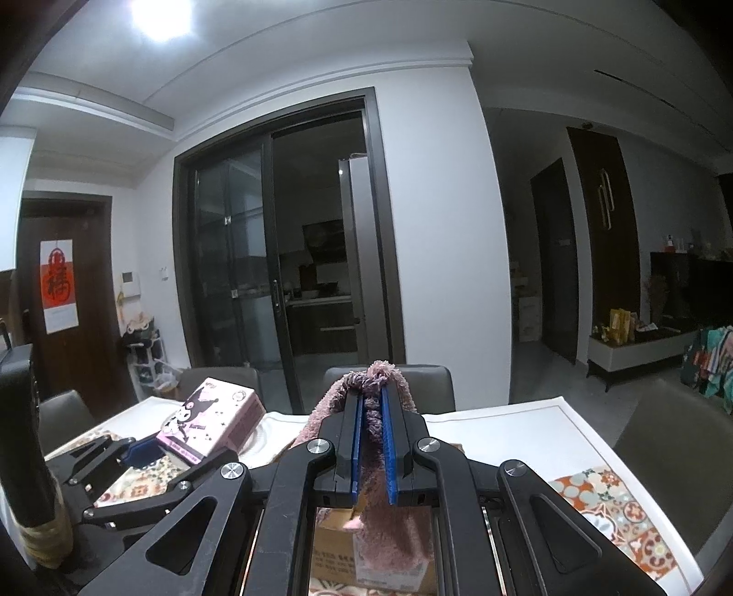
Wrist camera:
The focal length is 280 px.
How far does the spot at pixel [167, 322] lie from the point of view of this shot?
(1) 1.03 m
(2) 0.36 m
(3) 1.74 m
(4) 0.61 m
3
distance from camera to the spot at pixel [244, 477]?
(1) 0.18 m
(2) 0.10 m
(3) 0.06 m
3
What is the depth value of the spot at pixel [128, 289]?
(1) 1.64 m
(2) 2.79 m
1
For this image, determine the depth of the spot at pixel [276, 245].
(1) 0.56 m
(2) 0.95 m
(3) 1.59 m
(4) 2.66 m
3
Q: distance between the spot at pixel [244, 477] and the spot at pixel [276, 245]?
(1) 1.01 m
(2) 2.80 m
(3) 1.68 m
3
I need to know: is the spot at pixel [306, 146] over 1 m from the camera?
(1) No
(2) Yes
2
